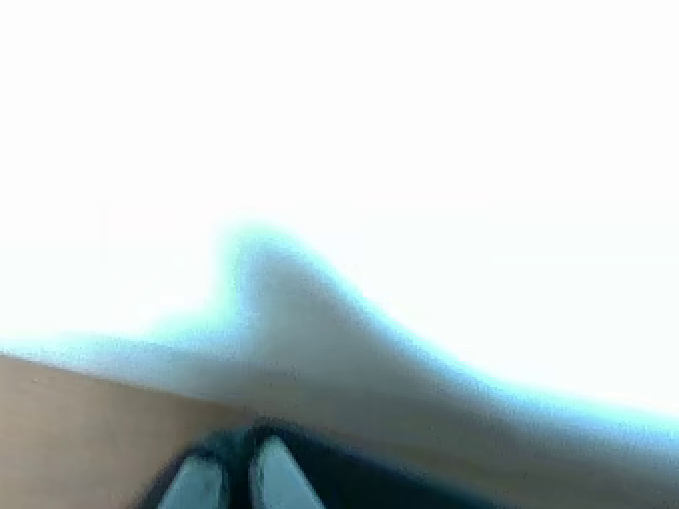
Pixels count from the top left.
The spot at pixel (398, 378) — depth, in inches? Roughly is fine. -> 19
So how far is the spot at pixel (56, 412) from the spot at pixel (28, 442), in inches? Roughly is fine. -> 1
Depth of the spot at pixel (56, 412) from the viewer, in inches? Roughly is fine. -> 18
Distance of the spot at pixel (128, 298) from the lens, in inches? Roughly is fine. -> 18
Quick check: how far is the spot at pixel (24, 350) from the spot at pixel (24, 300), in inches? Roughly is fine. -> 2
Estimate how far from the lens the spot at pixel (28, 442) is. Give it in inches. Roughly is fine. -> 17
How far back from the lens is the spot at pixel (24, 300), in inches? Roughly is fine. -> 18
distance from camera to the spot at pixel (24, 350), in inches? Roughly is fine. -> 19
